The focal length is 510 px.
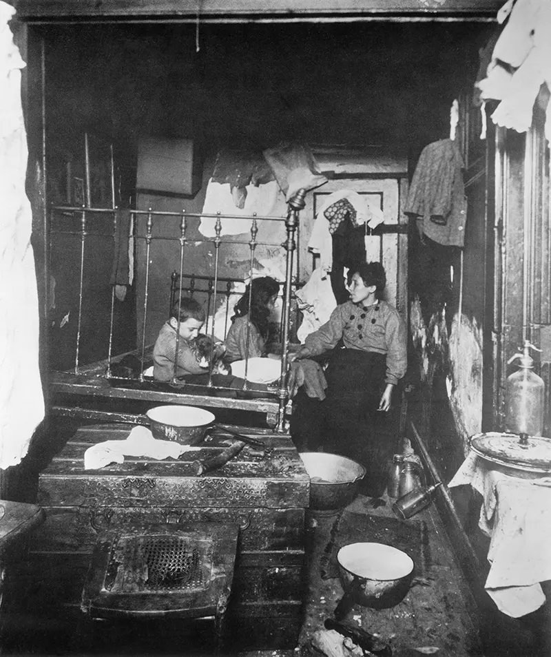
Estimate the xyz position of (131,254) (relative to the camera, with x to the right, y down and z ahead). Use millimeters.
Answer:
(-2116, -1086, 7406)

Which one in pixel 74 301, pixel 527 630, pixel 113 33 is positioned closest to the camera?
pixel 527 630

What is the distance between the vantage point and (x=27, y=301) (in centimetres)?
308

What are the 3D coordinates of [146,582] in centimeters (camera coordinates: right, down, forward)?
(-65, 128, 255)

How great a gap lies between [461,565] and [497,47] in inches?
147

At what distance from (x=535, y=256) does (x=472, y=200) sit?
119 cm

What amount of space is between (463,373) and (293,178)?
427 centimetres

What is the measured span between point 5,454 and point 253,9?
3.00 meters

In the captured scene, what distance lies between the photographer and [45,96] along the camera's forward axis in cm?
361

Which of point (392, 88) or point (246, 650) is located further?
point (392, 88)

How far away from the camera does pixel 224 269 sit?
773 centimetres

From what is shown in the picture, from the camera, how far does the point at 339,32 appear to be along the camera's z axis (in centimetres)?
312

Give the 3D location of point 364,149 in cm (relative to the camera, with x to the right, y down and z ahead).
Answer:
(130, -262, 741)

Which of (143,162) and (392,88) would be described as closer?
(392,88)

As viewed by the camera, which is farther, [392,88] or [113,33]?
[392,88]

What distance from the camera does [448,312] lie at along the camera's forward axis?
506cm

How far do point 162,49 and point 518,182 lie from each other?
3.46 m

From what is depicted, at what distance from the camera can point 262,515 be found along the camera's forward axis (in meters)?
3.05

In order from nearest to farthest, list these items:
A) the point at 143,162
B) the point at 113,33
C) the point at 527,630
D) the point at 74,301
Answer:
the point at 527,630
the point at 113,33
the point at 74,301
the point at 143,162

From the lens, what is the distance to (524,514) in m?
2.33

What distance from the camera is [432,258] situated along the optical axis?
231 inches

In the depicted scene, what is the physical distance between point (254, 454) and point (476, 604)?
6.25 feet

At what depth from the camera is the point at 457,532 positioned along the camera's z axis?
4.20 meters
